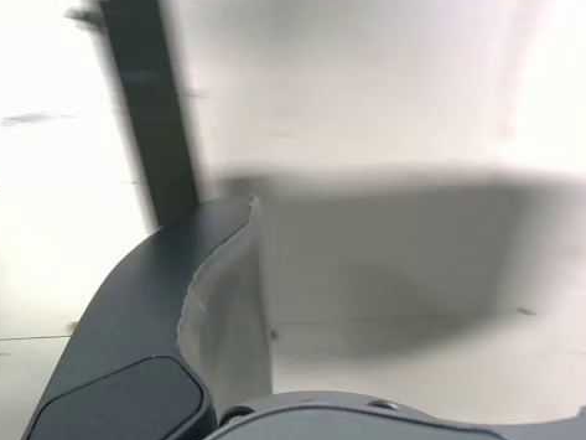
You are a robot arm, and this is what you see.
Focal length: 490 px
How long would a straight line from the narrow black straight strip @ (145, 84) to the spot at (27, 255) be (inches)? That's roughly 3.2 inches.
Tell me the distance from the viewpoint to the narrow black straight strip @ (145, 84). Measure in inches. Depth: 5.4 inches.
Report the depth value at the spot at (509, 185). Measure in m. 0.160 metres.
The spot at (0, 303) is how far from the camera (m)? Somewhere near 0.180 metres.
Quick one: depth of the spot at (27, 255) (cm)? Depth: 16.8 centimetres.
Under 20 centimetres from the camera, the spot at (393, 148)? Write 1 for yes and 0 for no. 1
